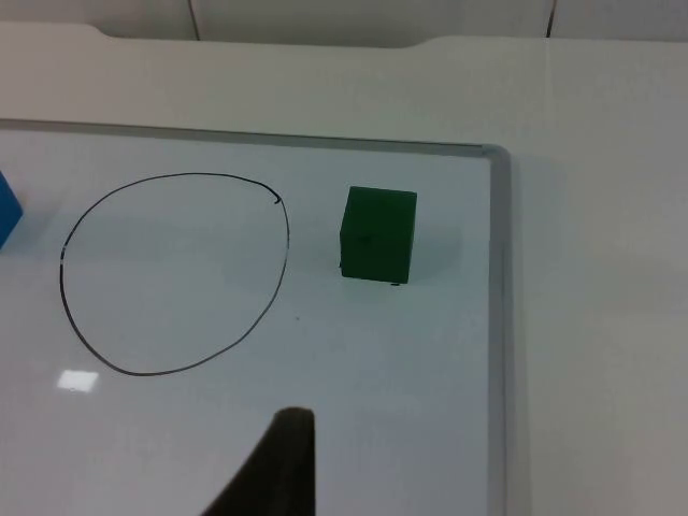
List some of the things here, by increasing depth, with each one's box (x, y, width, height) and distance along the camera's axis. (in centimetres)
whiteboard: [0, 127, 510, 389], 42.4 cm
green cube: [340, 187, 77, 97], 44.8 cm

